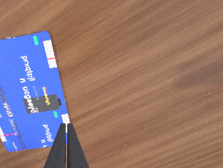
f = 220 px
Depth to the spot at pixel (93, 27), please. Answer in cm. Just the number.

13

Give me the range from the camera to the spot at pixel (55, 117). Answer in cm. Just the number.

15

does the camera sit more than 20 centimetres from the card @ (20, 88)

No

Which one's nearer, the spot at pixel (85, 0) or the spot at pixel (102, 90)?

spot at pixel (85, 0)

How much distance separates the camera from the spot at pixel (129, 24)? Answer in cm. Just the number.

13

Quick one: depth of the spot at pixel (148, 102)? Answer in cm. Just the number.

16

Length of the straight line joining the spot at pixel (129, 24) and the card @ (20, 88)? Answer in cm. Just the number.

8

